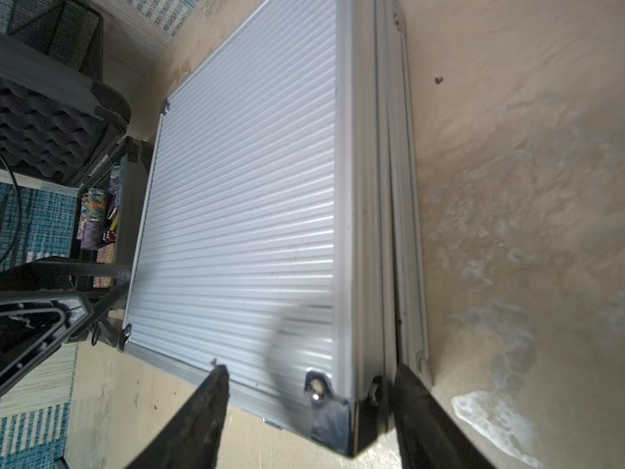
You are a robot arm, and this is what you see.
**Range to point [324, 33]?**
0.125 meters

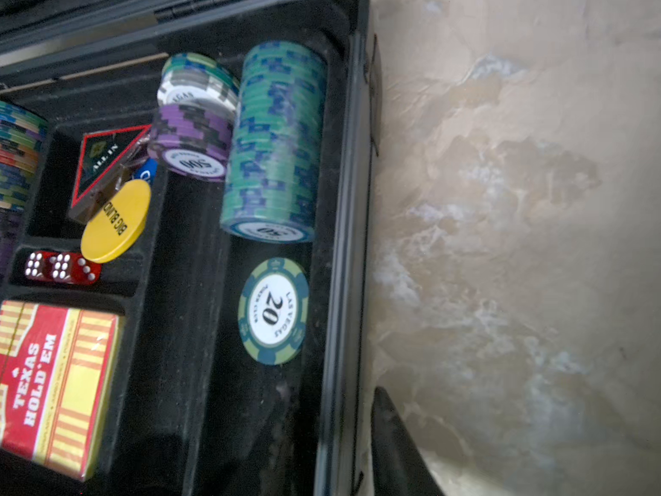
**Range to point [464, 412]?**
0.114 meters

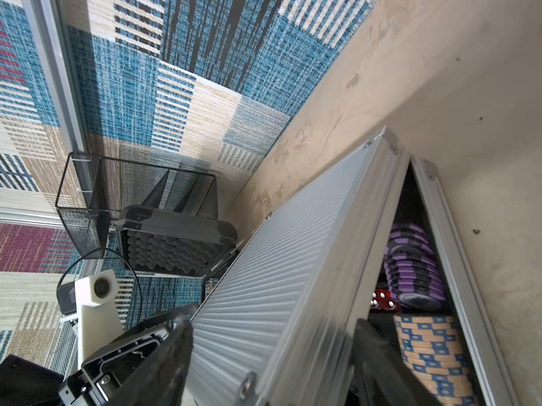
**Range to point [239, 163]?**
0.603 meters

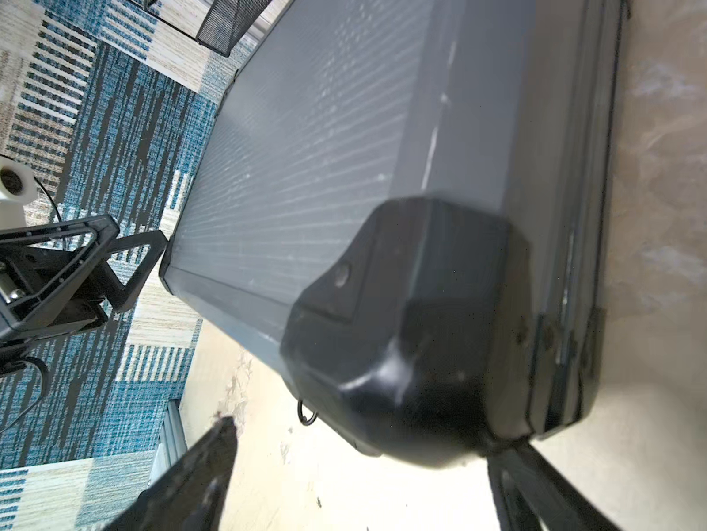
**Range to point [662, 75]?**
0.125 meters

